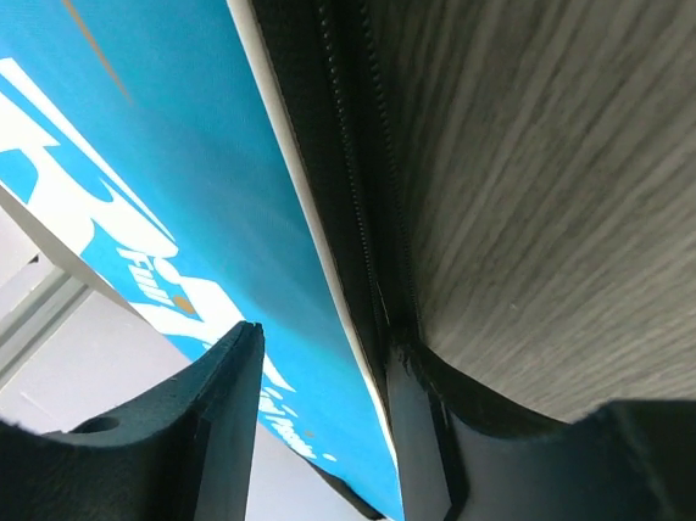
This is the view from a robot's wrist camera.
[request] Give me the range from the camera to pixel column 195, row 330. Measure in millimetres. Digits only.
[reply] 225
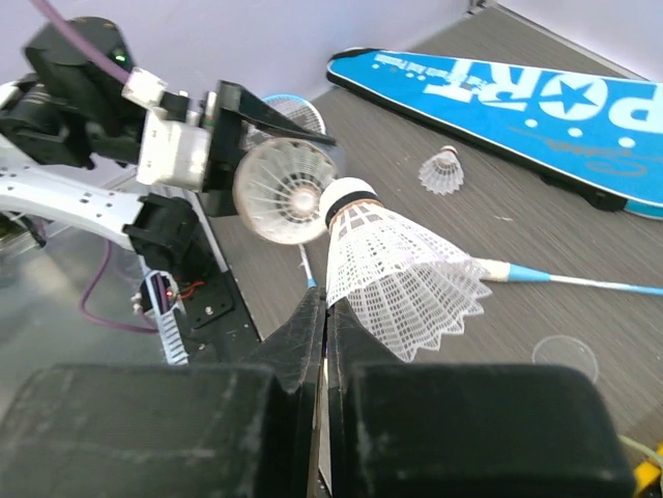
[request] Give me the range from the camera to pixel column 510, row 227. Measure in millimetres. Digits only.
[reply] 552
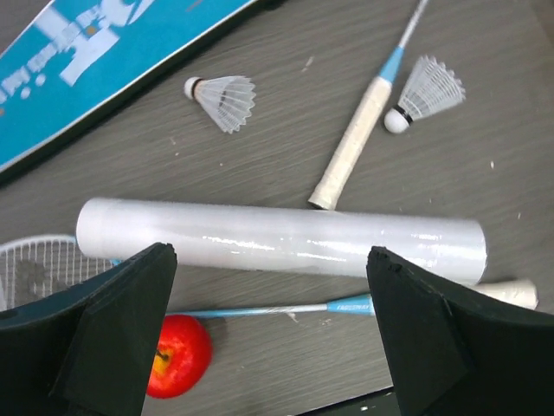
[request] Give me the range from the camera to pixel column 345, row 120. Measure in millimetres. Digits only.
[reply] 394
